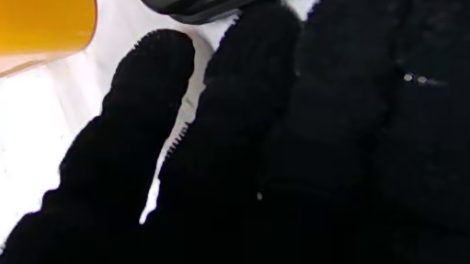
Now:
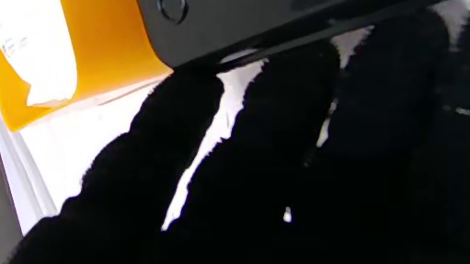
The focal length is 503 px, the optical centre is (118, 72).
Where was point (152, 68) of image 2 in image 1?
[26, 42]
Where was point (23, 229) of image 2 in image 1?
out of view
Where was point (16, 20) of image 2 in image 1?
out of view
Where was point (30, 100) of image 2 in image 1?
out of view
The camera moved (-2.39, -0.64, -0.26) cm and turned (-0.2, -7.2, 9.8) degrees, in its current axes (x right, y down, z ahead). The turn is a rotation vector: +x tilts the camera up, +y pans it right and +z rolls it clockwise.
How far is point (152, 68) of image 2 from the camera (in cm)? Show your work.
Same point in image 1: (26, 42)
Lens distortion: small
With the camera's turn undone = (26, 42) rotated by (0.2, 7.2, -9.8) degrees = (86, 51)
Parallax in x = 86 - 152 = -66 px
Pixels from centre = 86 - 118 = -32 px
Depth = (focal length × move right - pixels from centre × move ahead) / parallax = (503 × (-2.39) - (-32) × (-0.26)) / (-66) = (-1202.17 - 8.32) / (-66) = -1210.49 / (-66) = 18.3 cm
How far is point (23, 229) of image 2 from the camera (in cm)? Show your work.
Same point in image 1: out of view, so can't triangulate
Depth ≈ 50.7 cm
